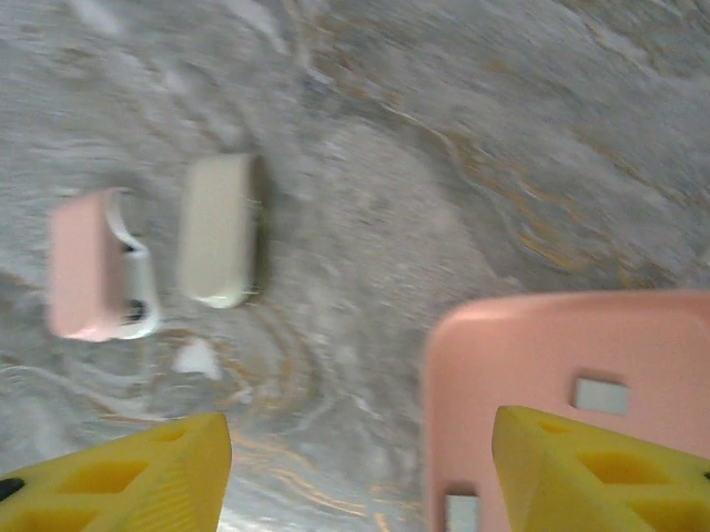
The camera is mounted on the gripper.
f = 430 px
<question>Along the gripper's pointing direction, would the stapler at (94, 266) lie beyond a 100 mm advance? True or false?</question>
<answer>False.</answer>
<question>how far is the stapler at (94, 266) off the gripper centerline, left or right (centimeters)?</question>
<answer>Left: 10.2 cm.</answer>
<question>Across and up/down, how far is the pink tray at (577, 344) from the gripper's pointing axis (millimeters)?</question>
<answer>Right: 93 mm, then down: 35 mm.</answer>
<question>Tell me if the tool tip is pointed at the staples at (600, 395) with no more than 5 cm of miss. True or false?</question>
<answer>False.</answer>
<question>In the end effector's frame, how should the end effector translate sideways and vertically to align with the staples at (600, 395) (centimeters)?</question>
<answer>Right: 9.8 cm, then down: 5.0 cm.</answer>
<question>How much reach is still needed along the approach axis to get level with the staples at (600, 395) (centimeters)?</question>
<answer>Approx. 6.6 cm.</answer>
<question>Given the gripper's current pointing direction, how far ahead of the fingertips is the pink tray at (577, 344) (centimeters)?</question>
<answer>Approx. 8.1 cm.</answer>
